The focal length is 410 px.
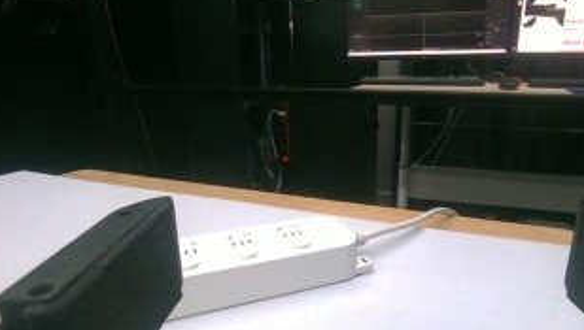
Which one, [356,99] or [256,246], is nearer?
[256,246]

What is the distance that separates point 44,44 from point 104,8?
0.742 feet

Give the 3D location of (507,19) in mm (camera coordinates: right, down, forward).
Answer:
(802, -542, 1485)

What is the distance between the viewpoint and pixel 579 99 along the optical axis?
966mm

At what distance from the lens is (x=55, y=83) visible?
1.446 metres

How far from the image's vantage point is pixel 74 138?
1515mm

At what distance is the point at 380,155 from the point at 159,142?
978 mm

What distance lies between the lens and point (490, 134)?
1917 mm

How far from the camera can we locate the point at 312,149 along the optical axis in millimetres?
2314

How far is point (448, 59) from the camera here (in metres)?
1.603

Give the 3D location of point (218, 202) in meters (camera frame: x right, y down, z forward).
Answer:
(-0.091, 0.048, 0.522)

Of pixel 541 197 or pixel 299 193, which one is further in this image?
pixel 299 193

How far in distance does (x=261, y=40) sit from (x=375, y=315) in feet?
6.519

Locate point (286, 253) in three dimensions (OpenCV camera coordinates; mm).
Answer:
(-4, 67, 306)

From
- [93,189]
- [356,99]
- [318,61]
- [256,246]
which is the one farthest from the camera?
[318,61]

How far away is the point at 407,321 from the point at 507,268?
0.401 feet

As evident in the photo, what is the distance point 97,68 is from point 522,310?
1510 millimetres

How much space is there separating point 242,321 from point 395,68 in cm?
174.2

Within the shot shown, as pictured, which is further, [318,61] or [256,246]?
[318,61]

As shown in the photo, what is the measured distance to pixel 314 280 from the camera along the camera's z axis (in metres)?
0.312

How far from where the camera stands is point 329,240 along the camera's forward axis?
32.5 cm

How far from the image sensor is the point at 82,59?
1.488 meters

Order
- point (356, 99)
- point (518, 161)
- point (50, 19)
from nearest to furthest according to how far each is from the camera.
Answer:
point (356, 99)
point (50, 19)
point (518, 161)
